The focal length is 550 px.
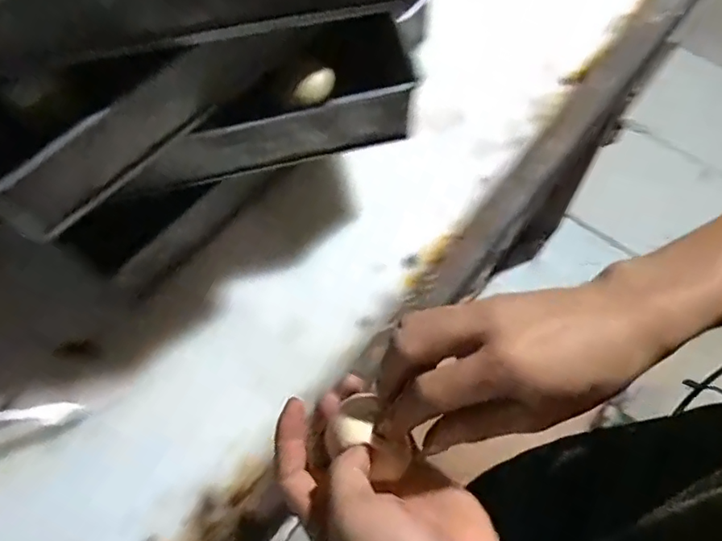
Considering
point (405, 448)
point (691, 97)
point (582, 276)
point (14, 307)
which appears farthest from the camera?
point (691, 97)

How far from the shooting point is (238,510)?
0.384 m

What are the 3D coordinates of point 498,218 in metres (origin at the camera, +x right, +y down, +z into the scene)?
(0.128, -0.048, 0.508)

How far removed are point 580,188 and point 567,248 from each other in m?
0.210

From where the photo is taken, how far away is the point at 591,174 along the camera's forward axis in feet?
4.930

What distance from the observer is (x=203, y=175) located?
41.4 centimetres

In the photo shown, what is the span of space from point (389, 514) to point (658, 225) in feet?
4.958

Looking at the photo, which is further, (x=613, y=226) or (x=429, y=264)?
(x=613, y=226)

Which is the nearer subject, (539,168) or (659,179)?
(539,168)

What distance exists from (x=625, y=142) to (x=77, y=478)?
152.1cm

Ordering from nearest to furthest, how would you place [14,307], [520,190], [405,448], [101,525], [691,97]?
[405,448] < [101,525] < [14,307] < [520,190] < [691,97]

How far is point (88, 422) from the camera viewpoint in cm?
43.1

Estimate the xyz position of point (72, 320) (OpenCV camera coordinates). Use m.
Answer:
(-0.244, 0.042, 0.461)

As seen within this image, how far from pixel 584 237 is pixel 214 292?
120.0cm

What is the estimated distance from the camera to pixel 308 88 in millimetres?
441

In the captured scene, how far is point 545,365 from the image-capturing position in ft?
0.782

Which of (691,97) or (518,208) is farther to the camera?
(691,97)

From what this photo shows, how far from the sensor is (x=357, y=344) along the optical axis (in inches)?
17.19

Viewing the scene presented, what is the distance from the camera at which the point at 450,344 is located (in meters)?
0.253

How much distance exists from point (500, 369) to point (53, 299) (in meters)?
0.383

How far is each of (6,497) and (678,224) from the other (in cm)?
157.4

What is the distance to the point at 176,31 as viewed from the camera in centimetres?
30.3

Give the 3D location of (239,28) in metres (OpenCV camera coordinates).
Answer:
(-0.069, -0.138, 0.311)
